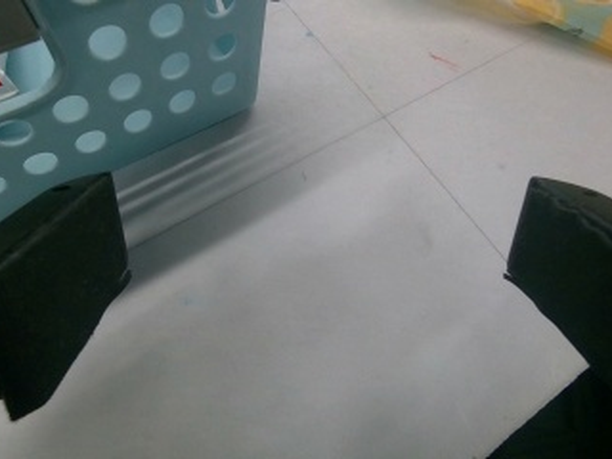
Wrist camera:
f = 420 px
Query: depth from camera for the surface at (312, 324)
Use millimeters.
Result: about 128 millimeters
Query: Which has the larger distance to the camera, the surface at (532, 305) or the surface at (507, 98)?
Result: the surface at (507, 98)
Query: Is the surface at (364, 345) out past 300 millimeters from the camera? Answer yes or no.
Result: no
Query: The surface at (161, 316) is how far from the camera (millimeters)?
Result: about 124 millimeters
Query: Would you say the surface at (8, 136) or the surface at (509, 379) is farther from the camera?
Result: the surface at (509, 379)
